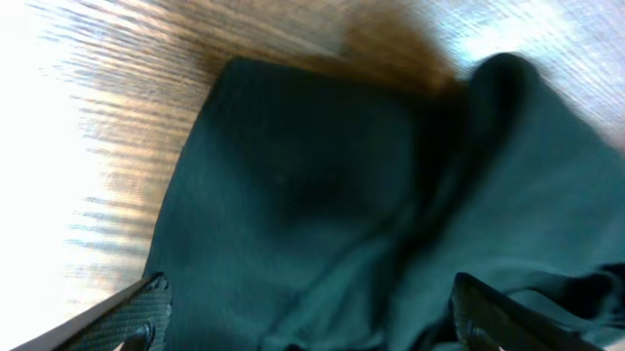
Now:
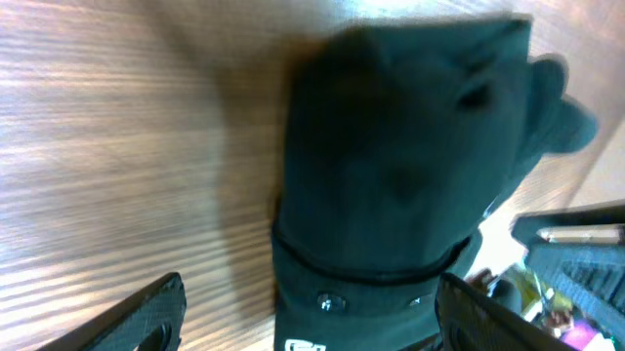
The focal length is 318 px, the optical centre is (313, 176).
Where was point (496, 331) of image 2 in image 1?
on the gripper
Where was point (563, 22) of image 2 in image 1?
out of view
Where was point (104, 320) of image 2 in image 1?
on the gripper
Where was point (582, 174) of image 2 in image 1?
out of view
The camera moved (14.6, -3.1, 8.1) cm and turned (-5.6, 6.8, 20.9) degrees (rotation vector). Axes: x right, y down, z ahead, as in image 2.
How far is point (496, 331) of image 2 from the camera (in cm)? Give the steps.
Match in image 1: it moves with the camera, so can't triangulate
Estimated depth ≈ 6.5 cm
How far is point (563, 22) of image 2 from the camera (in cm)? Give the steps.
Match in image 1: out of view, so can't triangulate
Estimated depth ≈ 25.2 cm
